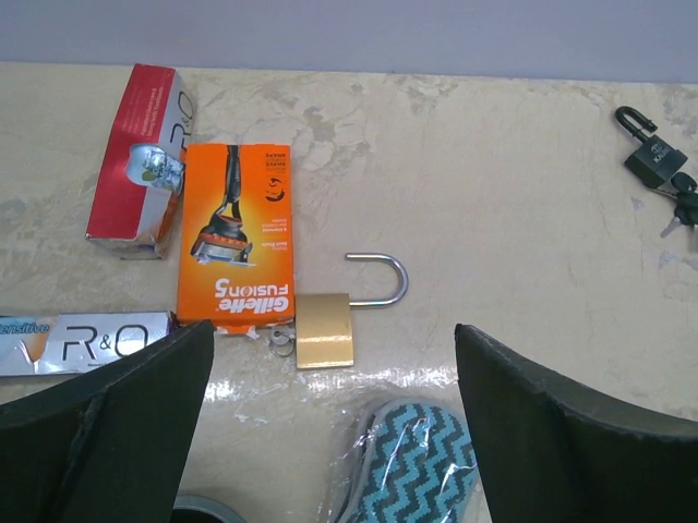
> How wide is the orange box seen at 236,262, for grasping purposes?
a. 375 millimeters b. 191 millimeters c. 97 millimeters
c.
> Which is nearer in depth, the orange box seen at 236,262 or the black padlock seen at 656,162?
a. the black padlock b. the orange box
b.
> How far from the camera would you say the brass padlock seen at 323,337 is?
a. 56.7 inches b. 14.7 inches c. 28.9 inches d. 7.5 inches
b.
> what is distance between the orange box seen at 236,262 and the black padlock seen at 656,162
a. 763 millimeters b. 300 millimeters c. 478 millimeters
c.
